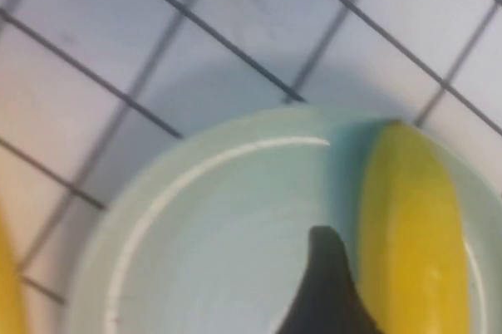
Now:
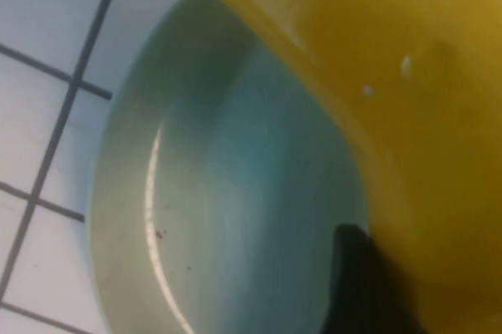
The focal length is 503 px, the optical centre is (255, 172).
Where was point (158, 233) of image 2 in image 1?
[117, 319]
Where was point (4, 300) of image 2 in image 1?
out of view
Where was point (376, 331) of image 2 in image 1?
on the gripper
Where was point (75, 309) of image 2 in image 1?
out of view
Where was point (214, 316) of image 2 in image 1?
out of view
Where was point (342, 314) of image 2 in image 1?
on the gripper
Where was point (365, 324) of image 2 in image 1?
on the gripper
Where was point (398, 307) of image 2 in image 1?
on the gripper
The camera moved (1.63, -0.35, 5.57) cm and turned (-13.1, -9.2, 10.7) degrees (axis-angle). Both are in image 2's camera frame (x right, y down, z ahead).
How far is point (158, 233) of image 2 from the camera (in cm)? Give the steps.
Match in image 1: (117, 319)
Lens distortion: small
Without the rotation = (117, 319) rotated by (13.1, 9.2, -10.7) degrees = (222, 212)
Disparity in x = 222 − 158 = 64 px
Pixels from centre = 222 − 255 = -33 px
Depth = (focal length × move right − pixels from centre × move ahead) ÷ disparity = (503 × 1.63 − (-33) × 5.57) ÷ 64 = (819.89 − (-183.81)) ÷ 64 = 1003.7 ÷ 64 = 15.7 cm
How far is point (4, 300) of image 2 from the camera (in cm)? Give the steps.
Match in image 1: out of view, so can't triangulate
Depth ≈ 16.4 cm
